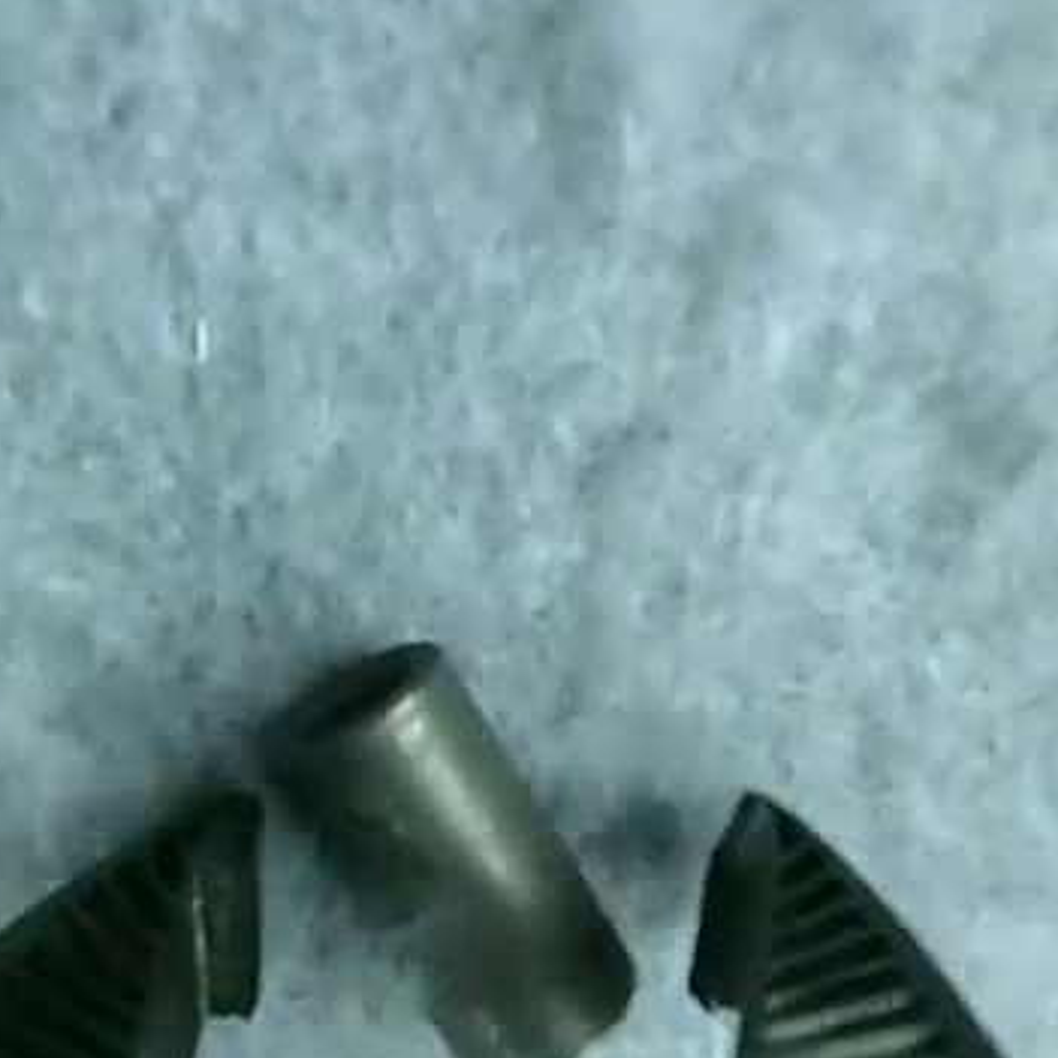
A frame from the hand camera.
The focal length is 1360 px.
Width-wise, the short dark cylindrical sleeve comes in at 1.7 centimeters.
The z-distance from the camera to the short dark cylindrical sleeve is 10.9 centimeters.
